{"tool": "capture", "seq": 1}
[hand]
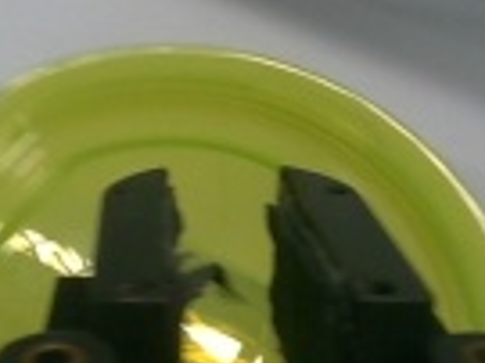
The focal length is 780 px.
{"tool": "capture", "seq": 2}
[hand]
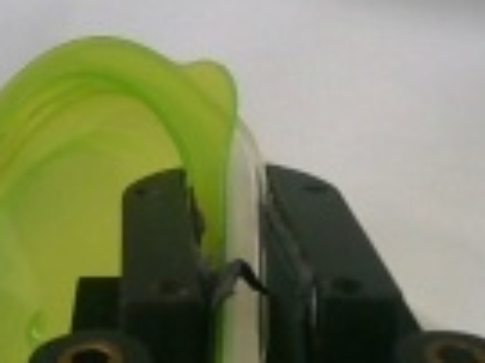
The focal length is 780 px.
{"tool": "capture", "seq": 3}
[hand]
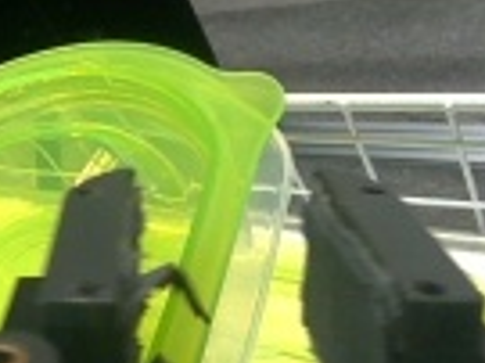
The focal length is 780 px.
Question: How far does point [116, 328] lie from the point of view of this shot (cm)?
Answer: 8 centimetres

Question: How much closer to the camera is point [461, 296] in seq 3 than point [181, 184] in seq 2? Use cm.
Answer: 4 centimetres

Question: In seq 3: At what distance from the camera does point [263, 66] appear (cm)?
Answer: 174 centimetres

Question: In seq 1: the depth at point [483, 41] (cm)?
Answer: 23 centimetres

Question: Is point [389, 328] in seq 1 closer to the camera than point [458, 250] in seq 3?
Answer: yes

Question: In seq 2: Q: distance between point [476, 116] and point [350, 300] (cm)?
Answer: 13 centimetres

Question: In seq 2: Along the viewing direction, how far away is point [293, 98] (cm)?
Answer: 24 centimetres

